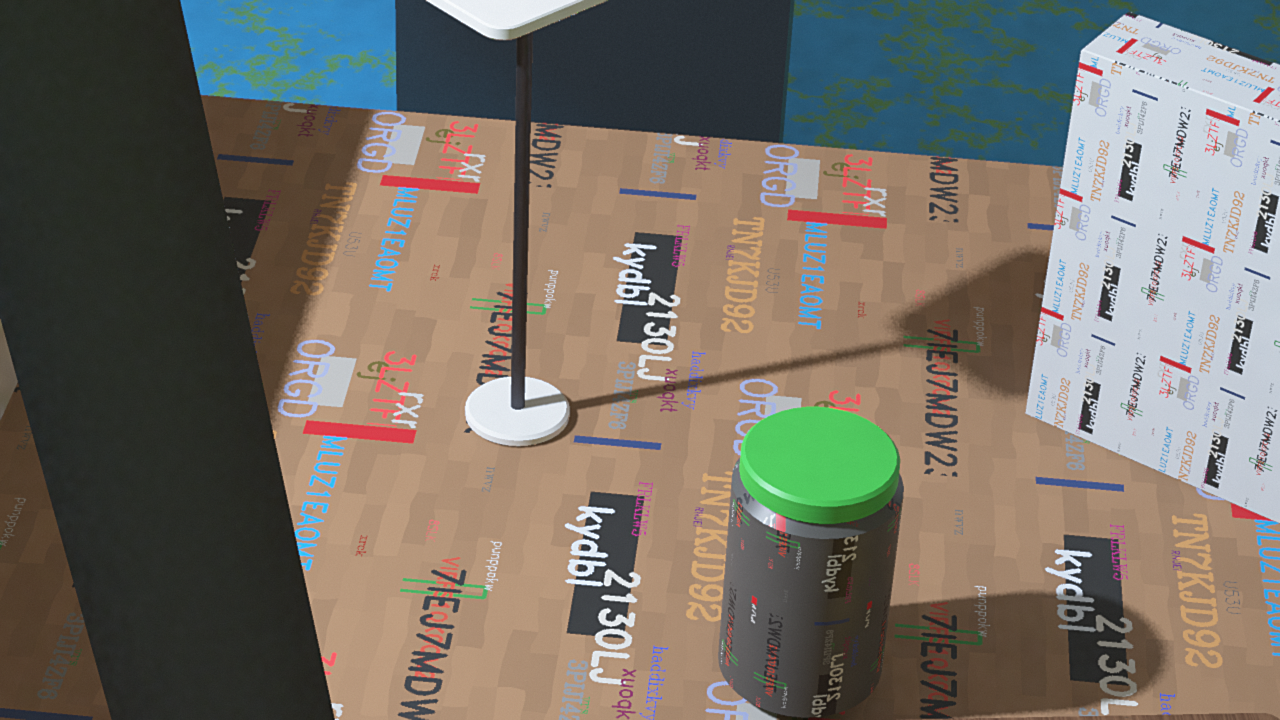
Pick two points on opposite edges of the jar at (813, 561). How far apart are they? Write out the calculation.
Actual size ≈ 8.6 cm
Edge pixels: (726, 552), (893, 571)
Size in the image = √((893 − 726)² + (571 − 552)²) = 168 px
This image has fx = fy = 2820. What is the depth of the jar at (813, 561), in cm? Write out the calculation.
Depth = focal length × actual size / size in the image = 2820 × 8.6 / 168 = 144.4 cm
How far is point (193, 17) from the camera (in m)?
3.40
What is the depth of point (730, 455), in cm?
166.9
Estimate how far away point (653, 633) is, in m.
1.54
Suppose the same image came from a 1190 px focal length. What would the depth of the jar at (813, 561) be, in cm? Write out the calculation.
Depth = focal length × actual size / size in the image = 1190 × 8.6 / 168 = 60.9 cm
